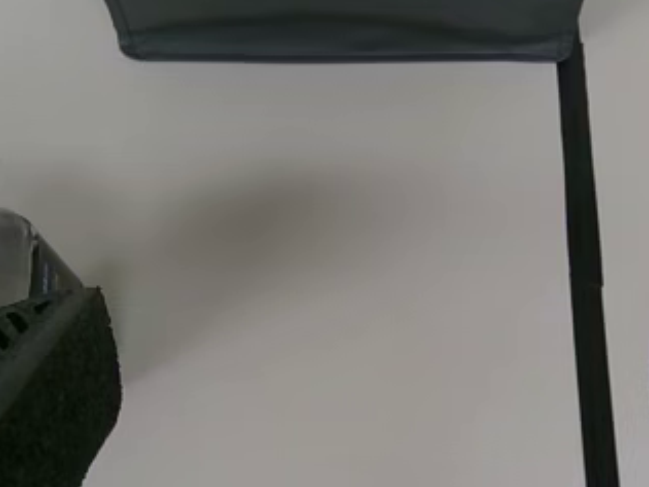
If I'm looking through this camera, how far away is pixel (x=520, y=475)?

0.413m.

For this image, determine the depth of pixel (x=506, y=155).

0.499m.

In the actual world, pixel (x=255, y=142) is how far from pixel (x=116, y=198)?

0.090m.

in the picture how much farther away pixel (x=52, y=15) is than pixel (x=368, y=319)

0.116m.

Estimate how far from the lens pixel (x=116, y=198) is.

0.508m.

Estimate, in the real 3D scene, the distance from pixel (x=344, y=62) to pixel (x=368, y=319).

0.180m.

